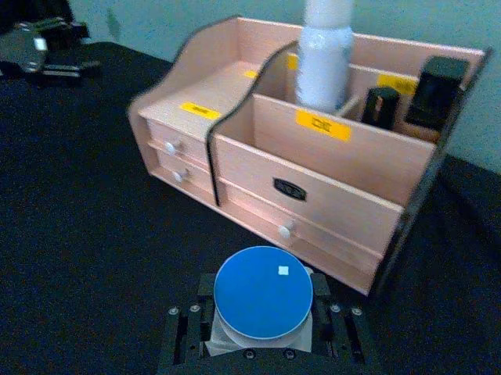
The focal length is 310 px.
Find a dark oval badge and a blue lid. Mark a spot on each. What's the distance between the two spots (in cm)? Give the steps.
Dark oval badge: pixel (284, 187), depth ≈ 24.6 cm
Blue lid: pixel (263, 288), depth ≈ 14.2 cm
Gap across the image ≈ 5.2 cm
Depth gap = 24.6 - 14.2 = 10.4 cm
Distance = sqrt(gap across the image^2 + depth gap^2) = sqrt(5.2^2 + 10.4^2) = 11.6 cm
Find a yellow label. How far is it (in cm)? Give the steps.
Pixel: (338, 130)
Edge pixels: (296, 115), (351, 135)
Apparent size = sqrt((351 - 296)^2 + (135 - 115)^2) = 59 px
True size ≈ 5.1 cm
Distance = focal length * true size / apparent size = 310 * 5.1 / 59 = 26.8 cm
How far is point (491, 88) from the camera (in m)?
0.317
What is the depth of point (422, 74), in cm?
20.9
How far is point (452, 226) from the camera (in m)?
0.288
